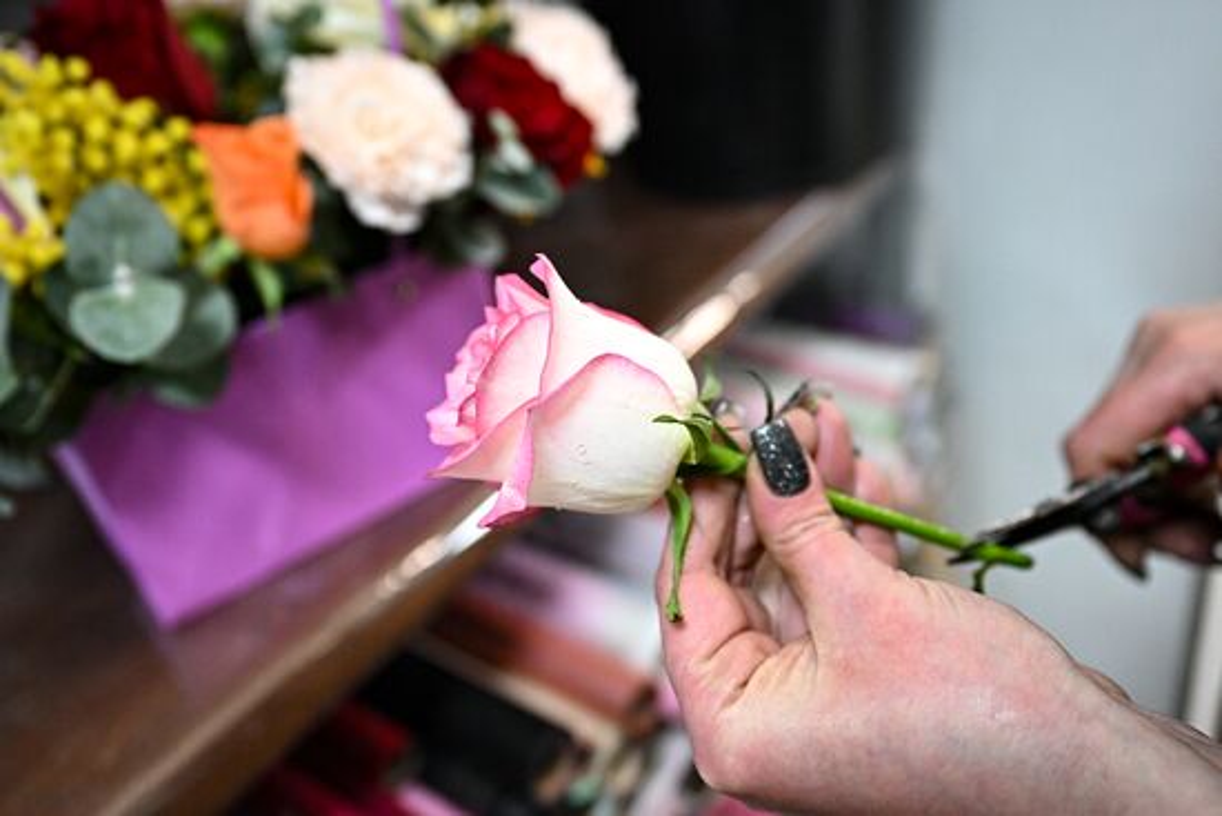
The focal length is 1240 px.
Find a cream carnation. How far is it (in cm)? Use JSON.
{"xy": [381, 132], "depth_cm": 39.3}
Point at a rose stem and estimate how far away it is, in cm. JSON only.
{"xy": [880, 514], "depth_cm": 30.0}
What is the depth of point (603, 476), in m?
0.264
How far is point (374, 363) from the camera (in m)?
0.460
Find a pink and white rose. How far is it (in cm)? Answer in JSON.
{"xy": [563, 405], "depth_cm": 25.2}
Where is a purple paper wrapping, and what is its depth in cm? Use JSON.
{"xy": [278, 439], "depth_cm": 44.0}
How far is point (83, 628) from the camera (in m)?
0.428
